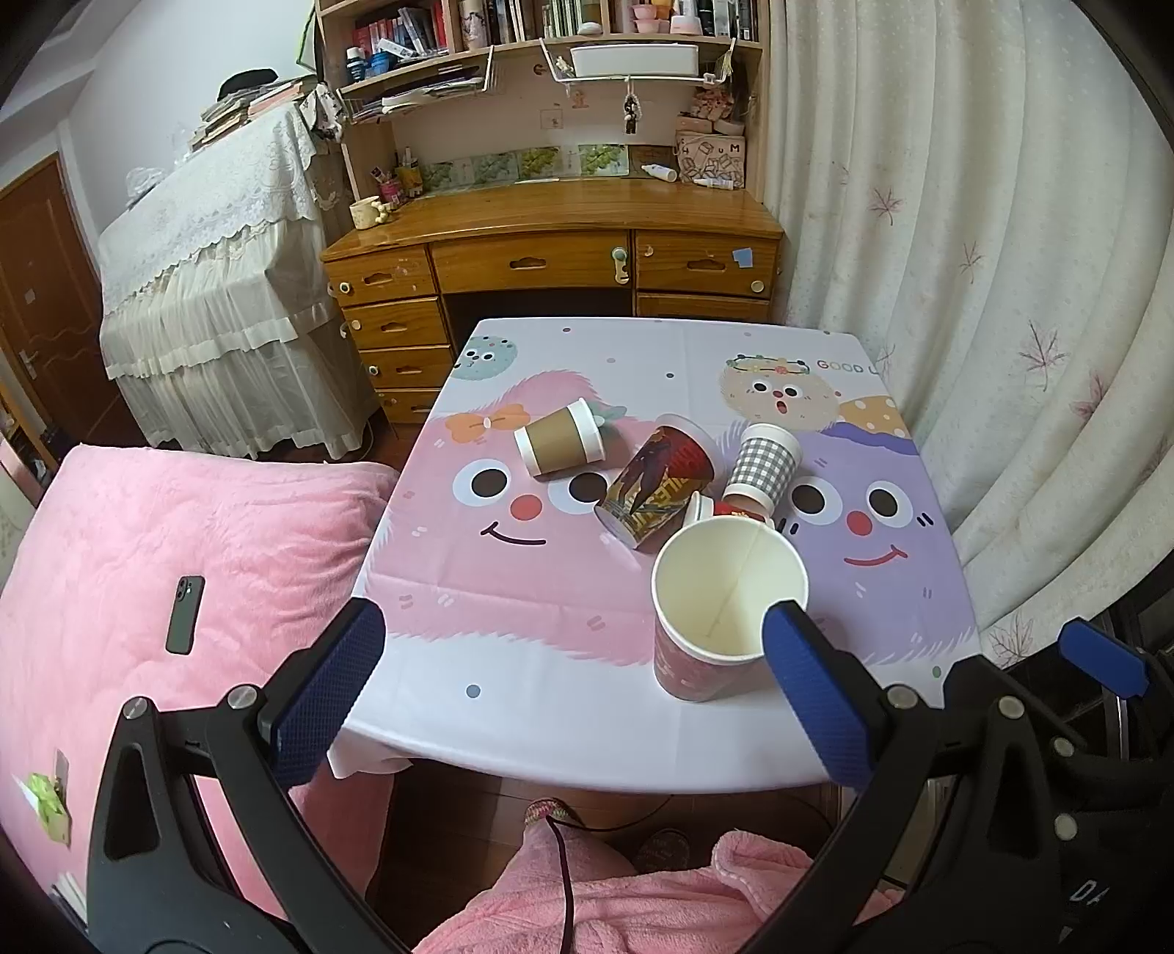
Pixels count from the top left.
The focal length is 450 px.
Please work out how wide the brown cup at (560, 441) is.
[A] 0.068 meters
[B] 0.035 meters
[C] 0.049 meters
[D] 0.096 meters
D
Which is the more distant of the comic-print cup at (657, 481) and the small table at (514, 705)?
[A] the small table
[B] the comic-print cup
B
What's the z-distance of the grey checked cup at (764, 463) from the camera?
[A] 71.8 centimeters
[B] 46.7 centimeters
B
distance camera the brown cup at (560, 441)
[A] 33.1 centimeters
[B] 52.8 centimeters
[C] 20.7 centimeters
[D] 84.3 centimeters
B
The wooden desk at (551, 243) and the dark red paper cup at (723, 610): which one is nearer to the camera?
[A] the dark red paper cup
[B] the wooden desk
A
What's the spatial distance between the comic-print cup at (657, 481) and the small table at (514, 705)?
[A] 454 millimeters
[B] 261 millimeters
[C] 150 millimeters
B
